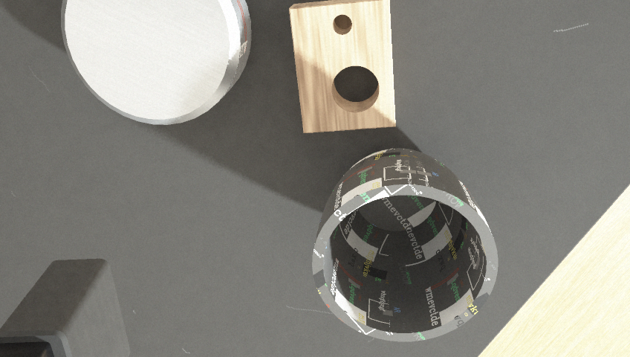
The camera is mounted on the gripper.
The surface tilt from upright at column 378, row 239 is 21°.
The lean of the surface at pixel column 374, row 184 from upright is 0°.
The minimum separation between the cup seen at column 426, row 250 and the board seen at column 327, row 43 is 1.1cm.
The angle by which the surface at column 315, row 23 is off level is 0°.
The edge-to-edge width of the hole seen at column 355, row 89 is 2.3cm.
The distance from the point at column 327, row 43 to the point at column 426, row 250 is 12.3cm.
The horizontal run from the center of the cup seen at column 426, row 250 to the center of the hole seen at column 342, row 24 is 9.9cm.
